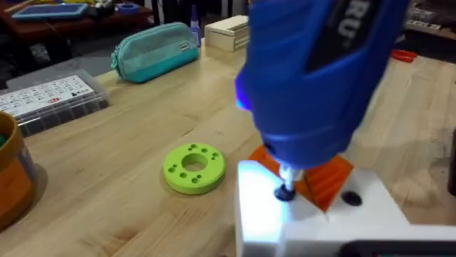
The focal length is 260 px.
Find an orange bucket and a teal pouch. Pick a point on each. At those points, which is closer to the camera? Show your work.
Orange bucket: pixel (11, 178), depth ~ 28.8 cm
Teal pouch: pixel (154, 49), depth ~ 61.7 cm
Comparison: 28.8 < 61.7
Closer: orange bucket
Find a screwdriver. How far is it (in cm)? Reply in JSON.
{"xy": [321, 78], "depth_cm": 9.4}
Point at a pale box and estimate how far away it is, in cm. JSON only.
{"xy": [228, 32], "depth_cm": 75.7}
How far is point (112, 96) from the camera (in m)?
0.558
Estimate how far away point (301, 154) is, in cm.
12.0
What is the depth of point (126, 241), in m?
0.300
